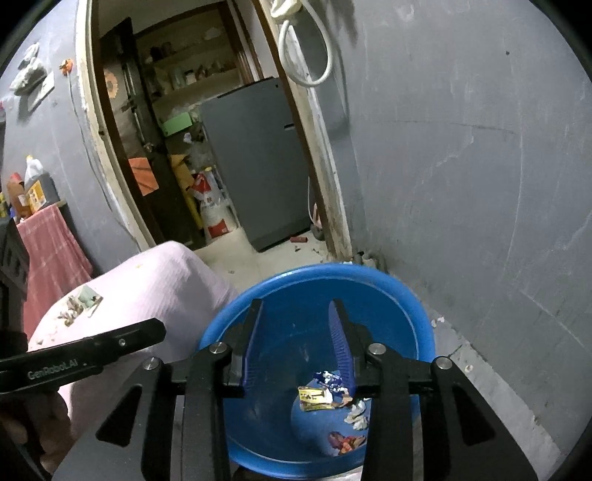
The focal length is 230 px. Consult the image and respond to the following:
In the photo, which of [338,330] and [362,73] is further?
[362,73]

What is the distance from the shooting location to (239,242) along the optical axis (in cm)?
145.7

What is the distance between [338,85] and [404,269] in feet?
2.237

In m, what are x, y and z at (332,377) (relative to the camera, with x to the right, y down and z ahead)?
(0.077, 0.262, 0.398)

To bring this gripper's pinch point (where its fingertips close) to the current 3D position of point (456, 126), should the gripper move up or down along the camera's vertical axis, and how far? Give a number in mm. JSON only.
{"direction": "up", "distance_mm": 275}

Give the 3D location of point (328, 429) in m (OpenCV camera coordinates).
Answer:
(0.063, 0.331, 0.311)

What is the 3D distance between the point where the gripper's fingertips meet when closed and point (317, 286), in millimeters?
191

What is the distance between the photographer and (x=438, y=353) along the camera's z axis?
1.631 ft

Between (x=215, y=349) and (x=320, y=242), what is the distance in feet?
3.635

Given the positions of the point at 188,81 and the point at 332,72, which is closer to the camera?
the point at 332,72

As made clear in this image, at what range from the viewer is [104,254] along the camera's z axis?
62.5 centimetres

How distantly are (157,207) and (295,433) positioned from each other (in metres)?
1.534

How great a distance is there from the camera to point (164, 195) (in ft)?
4.396

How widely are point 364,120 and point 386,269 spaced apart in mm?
563

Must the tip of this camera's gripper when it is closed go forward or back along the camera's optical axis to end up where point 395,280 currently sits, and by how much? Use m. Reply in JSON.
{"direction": "forward", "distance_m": 0.117}

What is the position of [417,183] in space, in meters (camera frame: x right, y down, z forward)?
(0.325, -0.167, 0.517)

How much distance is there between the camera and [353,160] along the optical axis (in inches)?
30.11

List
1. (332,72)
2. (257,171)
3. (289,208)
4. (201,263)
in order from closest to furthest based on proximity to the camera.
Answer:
(201,263) < (332,72) < (257,171) < (289,208)

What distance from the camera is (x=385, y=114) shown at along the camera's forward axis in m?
0.503

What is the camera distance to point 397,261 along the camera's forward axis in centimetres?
76.2

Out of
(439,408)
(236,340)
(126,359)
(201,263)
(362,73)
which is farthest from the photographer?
(362,73)

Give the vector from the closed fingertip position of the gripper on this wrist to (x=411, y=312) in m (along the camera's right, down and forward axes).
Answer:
(0.120, 0.031, 0.076)

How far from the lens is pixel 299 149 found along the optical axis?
1072 mm

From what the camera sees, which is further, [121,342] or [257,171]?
[257,171]

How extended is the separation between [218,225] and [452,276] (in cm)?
148.4

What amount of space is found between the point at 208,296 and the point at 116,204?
0.573 metres

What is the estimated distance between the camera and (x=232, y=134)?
93.0cm
